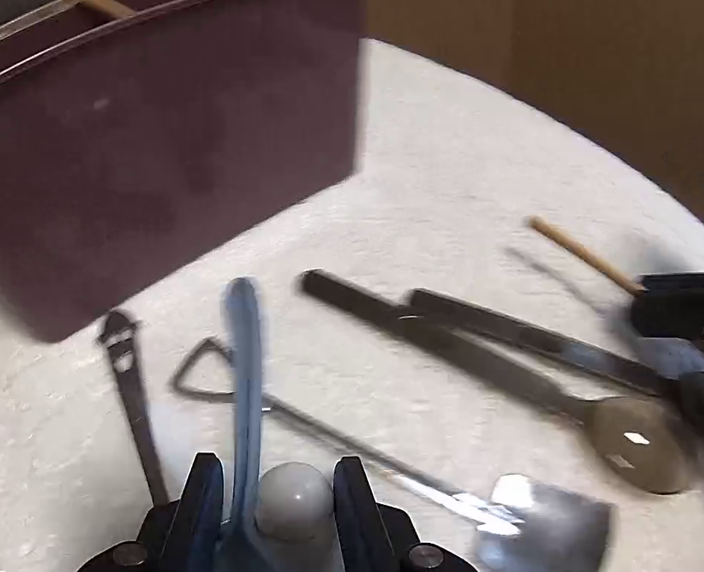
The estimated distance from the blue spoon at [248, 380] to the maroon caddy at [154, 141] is 9 centimetres.
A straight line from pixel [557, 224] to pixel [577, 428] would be 11 centimetres long.
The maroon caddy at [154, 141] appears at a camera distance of 14 centimetres.
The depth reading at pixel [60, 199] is 12 centimetres.
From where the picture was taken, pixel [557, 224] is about 21 centimetres away.
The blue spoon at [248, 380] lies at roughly 15 centimetres from the camera.
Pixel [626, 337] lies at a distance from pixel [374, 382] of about 11 centimetres.
